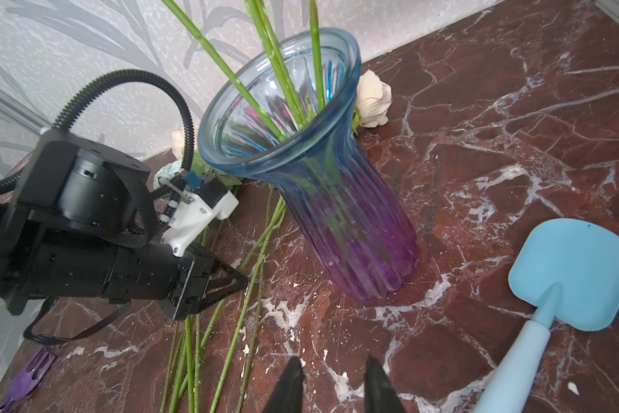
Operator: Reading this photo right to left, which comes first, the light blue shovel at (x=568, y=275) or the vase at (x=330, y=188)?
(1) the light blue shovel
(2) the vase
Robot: 1
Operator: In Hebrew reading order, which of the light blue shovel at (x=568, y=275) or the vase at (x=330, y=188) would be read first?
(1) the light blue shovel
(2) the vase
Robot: 1
